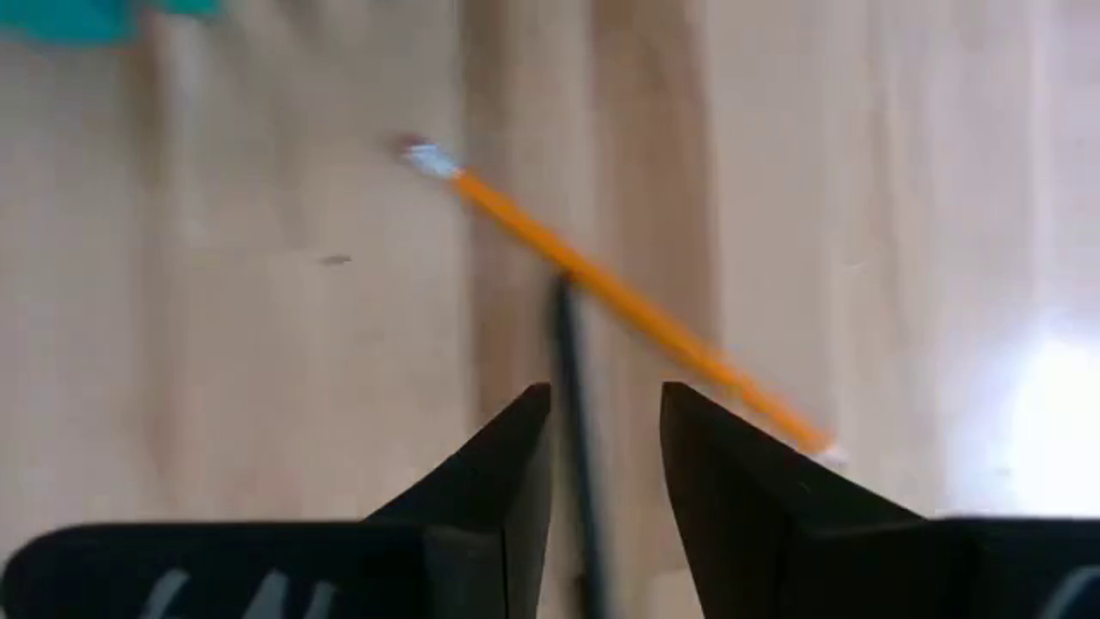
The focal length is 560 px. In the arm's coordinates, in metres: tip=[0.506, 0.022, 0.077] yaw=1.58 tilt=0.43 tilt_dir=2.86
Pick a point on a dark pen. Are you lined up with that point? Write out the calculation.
Dark pen: pixel (573, 372)
Where the gripper would land: (559, 378)
Error right in the picture ~ 0.004 m
Error up in the picture ~ 0.002 m
Picture right, in the arm's axes = (cos(yaw), sin(yaw)) = (cos(1.58), sin(1.58)) = (-0.009, 1.000)
Picture up, in the arm's axes = (-sin(yaw), cos(yaw)) = (-1.000, -0.009)
Move = error right * picture right + error up * picture up = 0.004 * (-0.009, 1.000) + 0.002 * (-1.000, -0.009) = (-0.002, 0.004) m
New position = tip + move = (0.506, 0.022) + (-0.002, 0.004) = (0.504, 0.026) m
Length of the move = sqrt((-0.002)**2 + 0.004**2) = 0.004 m
Lined up (within 0.02 m)? 0.004 < 0.02, so yes
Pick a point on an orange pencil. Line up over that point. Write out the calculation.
Orange pencil: pixel (600, 294)
Where the gripper would land: (559, 378)
Error right in the picture ~ 0.013 m
Error up in the picture ~ 0.028 m
Picture right, in the arm's axes = (cos(yaw), sin(yaw)) = (cos(1.58), sin(1.58)) = (-0.009, 1.000)
Picture up, in the arm's axes = (-sin(yaw), cos(yaw)) = (-1.000, -0.009)
Move = error right * picture right + error up * picture up = 0.013 * (-0.009, 1.000) + 0.028 * (-1.000, -0.009) = (-0.028, 0.013) m
New position = tip + move = (0.506, 0.022) + (-0.028, 0.013) = (0.478, 0.035) m
Length of the move = sqrt((-0.028)**2 + 0.013**2) = 0.031 m
Lined up before moving (within 0.02 m)? 0.031 >= 0.02, so no
